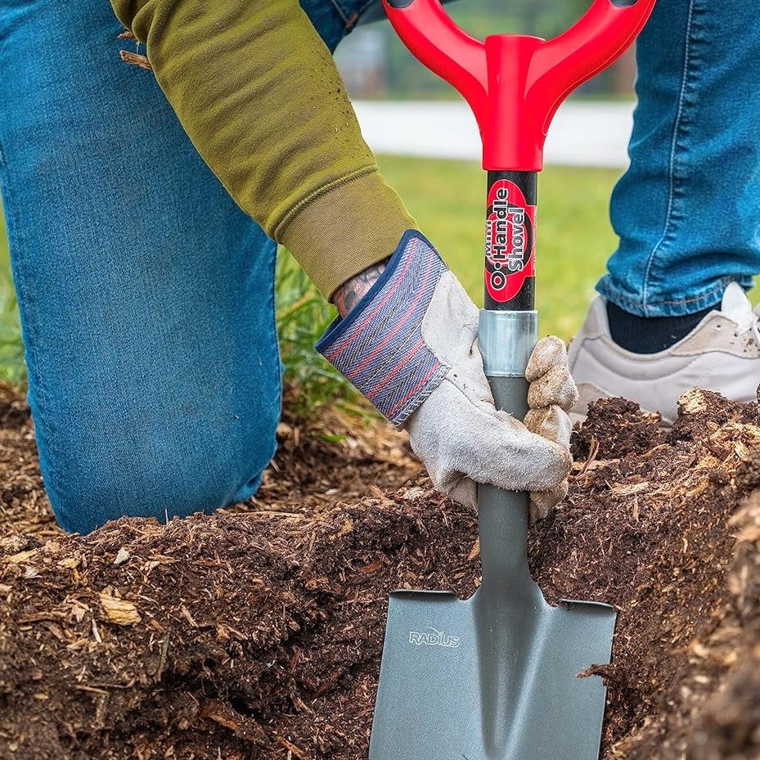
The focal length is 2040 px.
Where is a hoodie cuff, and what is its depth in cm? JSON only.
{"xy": [345, 229], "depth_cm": 123.9}
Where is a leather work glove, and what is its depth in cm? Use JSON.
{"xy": [451, 384], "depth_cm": 121.9}
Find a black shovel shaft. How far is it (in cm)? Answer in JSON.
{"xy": [507, 363], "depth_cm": 123.5}
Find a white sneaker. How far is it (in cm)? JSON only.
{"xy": [690, 359], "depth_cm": 148.4}
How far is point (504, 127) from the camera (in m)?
1.260
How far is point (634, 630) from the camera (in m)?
1.229
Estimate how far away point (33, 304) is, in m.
1.511
